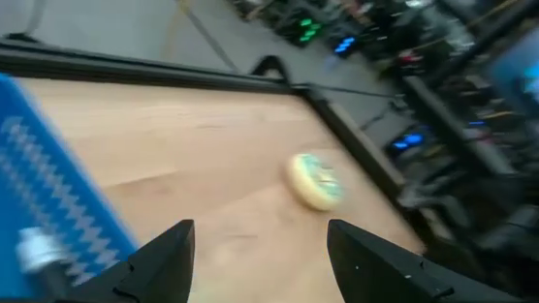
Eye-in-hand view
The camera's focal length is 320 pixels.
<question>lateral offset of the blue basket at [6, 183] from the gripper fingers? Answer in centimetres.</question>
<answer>14.6 to the left</answer>
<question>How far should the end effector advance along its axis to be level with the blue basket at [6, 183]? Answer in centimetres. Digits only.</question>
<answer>7.8</answer>
